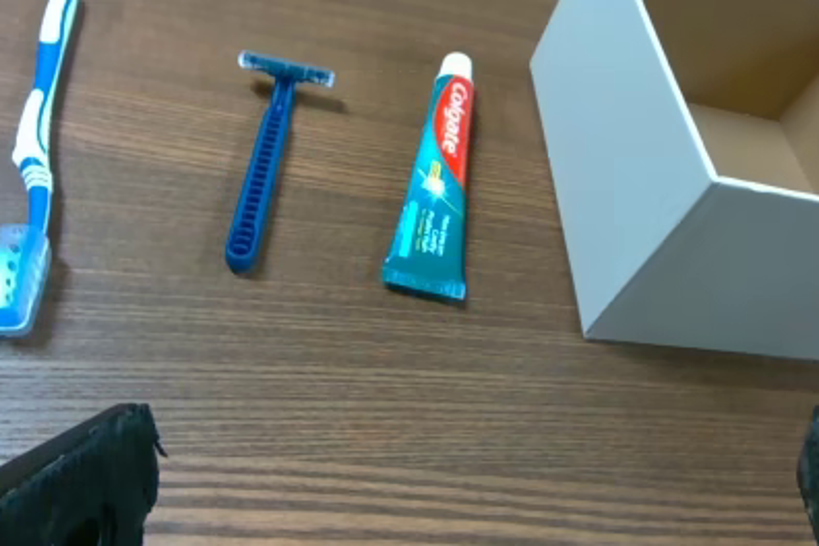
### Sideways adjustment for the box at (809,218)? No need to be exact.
Should be 113 mm right.

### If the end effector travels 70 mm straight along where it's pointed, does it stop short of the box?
Yes

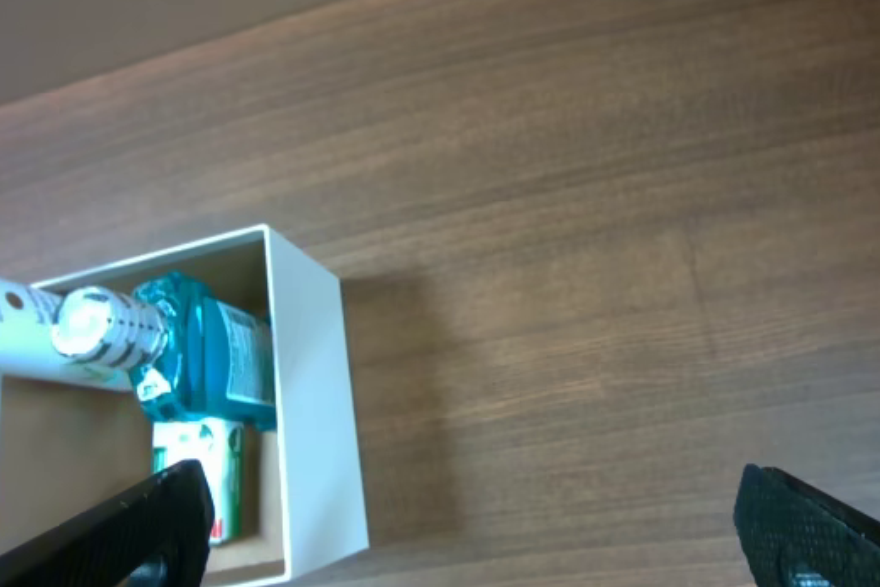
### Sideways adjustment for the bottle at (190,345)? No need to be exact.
Should be 145 mm left.

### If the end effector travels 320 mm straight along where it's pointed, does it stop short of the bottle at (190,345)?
No

